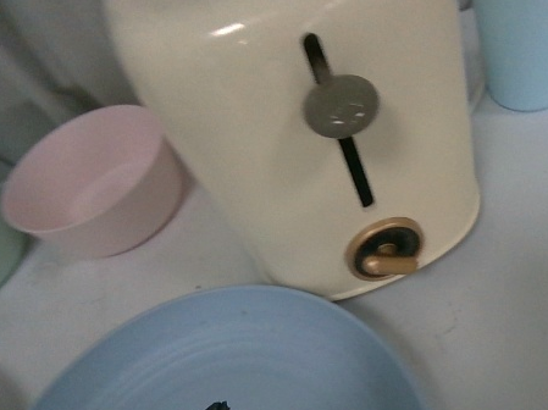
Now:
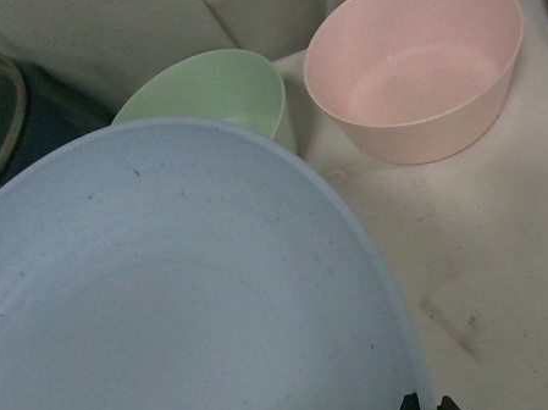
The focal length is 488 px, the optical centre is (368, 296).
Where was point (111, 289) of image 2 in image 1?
out of view
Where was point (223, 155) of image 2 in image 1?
out of view
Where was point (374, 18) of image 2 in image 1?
[86, 146]
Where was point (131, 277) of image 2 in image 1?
out of view
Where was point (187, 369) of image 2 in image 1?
out of view
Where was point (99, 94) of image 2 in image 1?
out of view
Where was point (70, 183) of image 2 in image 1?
out of view
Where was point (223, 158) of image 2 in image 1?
out of view
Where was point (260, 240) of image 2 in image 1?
out of view
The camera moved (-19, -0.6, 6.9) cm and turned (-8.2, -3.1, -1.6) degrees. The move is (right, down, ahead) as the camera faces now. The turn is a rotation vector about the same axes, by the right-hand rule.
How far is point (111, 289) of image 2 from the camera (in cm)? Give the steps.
Match in image 1: out of view, so can't triangulate
Depth by eye ~ 16.3 cm
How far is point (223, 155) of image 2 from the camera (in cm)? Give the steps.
Match in image 1: out of view, so can't triangulate
Depth by eye ~ 13.9 cm
